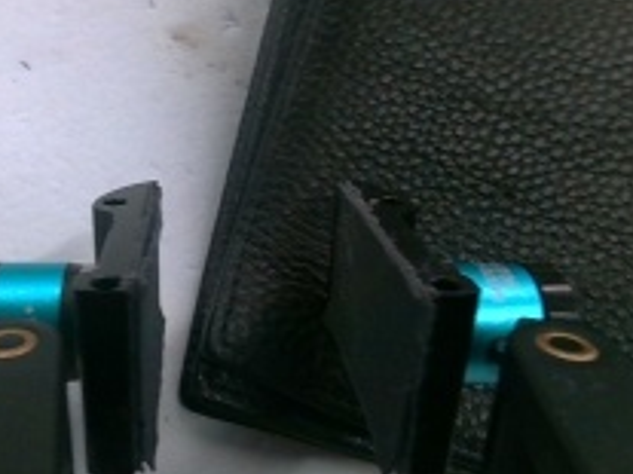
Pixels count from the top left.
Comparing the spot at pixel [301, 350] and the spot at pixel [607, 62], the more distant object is the spot at pixel [607, 62].
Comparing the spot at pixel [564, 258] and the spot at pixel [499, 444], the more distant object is the spot at pixel [564, 258].
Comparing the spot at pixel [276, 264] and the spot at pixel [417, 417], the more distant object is the spot at pixel [276, 264].
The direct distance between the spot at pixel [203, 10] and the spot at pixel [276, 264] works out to 8.4cm.
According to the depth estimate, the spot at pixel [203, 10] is 16.2cm from the camera.
